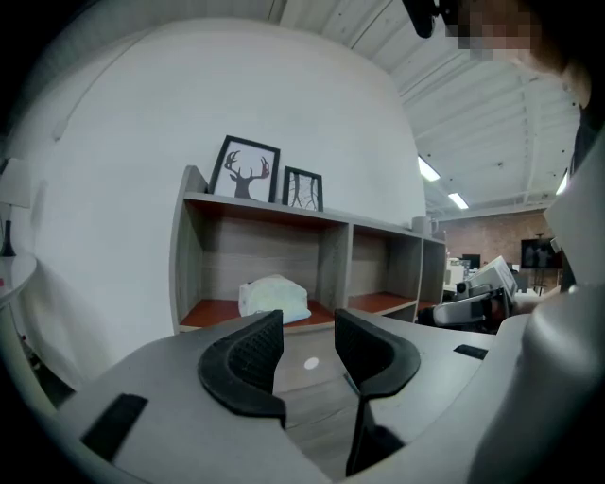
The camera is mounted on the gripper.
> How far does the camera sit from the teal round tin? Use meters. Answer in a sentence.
I can't spot any teal round tin.
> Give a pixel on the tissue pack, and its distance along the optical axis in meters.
<275, 299>, 0.240 metres
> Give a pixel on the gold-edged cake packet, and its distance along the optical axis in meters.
I'd need a view that shows the gold-edged cake packet, and this one doesn't.
